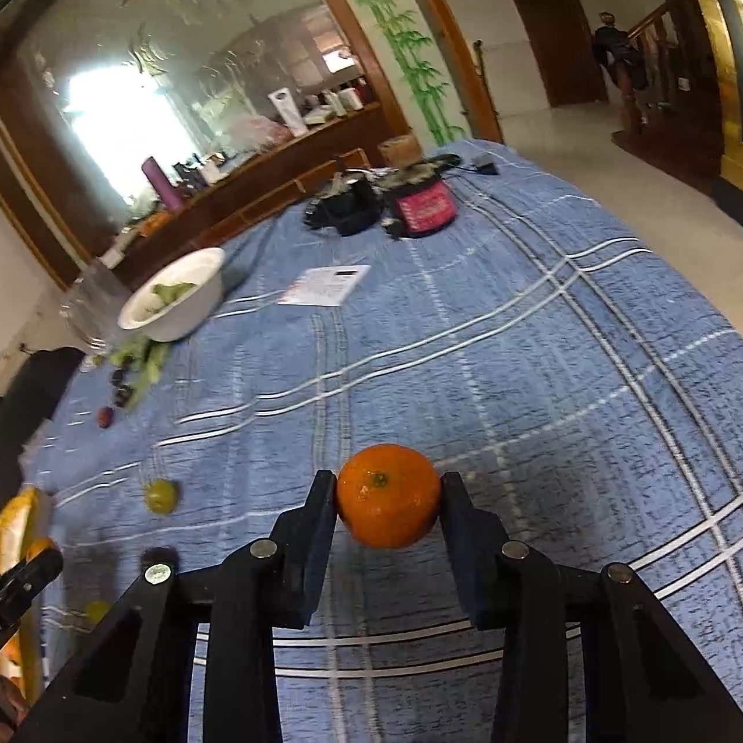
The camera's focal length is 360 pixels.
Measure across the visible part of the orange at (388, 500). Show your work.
True size ≈ 3.3 cm
Endpoints: (388, 443), (388, 548)
Size in the image = 548 − 443 = 105 px
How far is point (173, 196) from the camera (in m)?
0.890
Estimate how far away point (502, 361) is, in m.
0.179
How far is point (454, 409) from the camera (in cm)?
17.4
